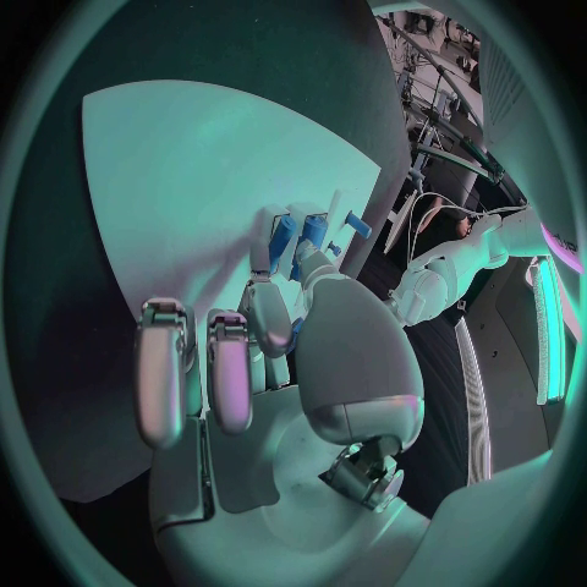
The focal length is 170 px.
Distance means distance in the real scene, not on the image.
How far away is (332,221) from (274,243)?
0.123 meters

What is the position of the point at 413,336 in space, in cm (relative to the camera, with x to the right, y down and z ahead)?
(129.9, 37.0, 141.9)

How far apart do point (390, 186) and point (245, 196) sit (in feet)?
1.581

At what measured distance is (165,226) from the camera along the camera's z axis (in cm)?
7.8

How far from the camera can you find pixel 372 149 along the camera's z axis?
0.208m

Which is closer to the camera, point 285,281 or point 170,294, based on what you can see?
point 170,294

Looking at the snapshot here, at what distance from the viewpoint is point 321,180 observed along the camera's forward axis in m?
0.161

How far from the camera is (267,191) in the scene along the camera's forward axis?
0.398ft

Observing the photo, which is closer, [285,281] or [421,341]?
[285,281]

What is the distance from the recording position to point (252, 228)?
0.429 ft

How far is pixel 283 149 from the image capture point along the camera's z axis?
0.359 ft

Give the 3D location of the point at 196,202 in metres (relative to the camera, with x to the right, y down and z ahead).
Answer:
(-0.057, -0.044, 0.086)

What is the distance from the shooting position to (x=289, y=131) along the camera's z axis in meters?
0.103

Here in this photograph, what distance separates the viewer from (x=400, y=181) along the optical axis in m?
0.470

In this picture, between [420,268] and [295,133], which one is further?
[420,268]

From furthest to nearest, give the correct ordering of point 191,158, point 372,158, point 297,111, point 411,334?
point 411,334, point 372,158, point 297,111, point 191,158

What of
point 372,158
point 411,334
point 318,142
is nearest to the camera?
point 318,142

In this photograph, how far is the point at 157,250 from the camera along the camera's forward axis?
8.0 cm

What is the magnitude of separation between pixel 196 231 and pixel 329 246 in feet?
0.658

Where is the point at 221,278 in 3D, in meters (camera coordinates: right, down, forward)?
(-0.058, -0.010, 0.134)

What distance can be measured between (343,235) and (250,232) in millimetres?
202

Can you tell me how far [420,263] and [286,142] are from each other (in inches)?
13.65

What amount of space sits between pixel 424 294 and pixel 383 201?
0.854ft
